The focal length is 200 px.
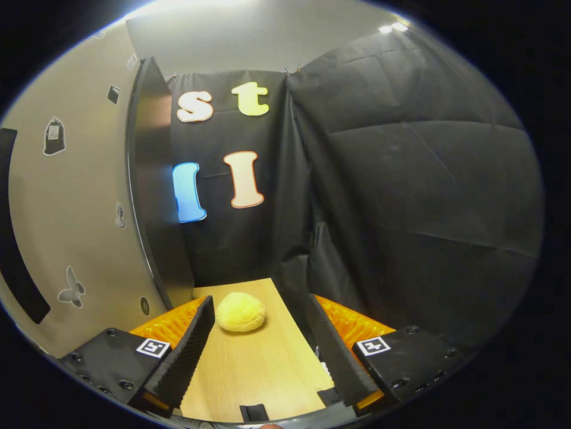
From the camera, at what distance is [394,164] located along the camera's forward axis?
639 mm

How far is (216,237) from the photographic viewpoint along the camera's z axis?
0.750 m

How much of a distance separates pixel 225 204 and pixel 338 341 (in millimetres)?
740

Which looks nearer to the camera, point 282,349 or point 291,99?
point 282,349

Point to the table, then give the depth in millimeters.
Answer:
(259,363), 299 millimeters

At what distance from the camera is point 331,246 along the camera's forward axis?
902 mm

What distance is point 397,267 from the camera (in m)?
0.687

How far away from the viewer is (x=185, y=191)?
676 mm

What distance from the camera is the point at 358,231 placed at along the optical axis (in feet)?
2.822

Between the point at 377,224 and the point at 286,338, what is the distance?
24.66 inches

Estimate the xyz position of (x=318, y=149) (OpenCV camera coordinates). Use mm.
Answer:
(169, -357, 877)

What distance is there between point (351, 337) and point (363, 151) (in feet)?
2.742

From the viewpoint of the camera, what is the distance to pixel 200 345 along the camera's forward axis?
0.085 m

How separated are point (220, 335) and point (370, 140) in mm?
952

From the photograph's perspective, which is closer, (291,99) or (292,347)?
(292,347)

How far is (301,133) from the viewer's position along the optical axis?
870 millimetres

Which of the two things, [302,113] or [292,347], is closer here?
[292,347]

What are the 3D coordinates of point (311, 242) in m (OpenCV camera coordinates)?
(0.131, 0.151, 0.908)
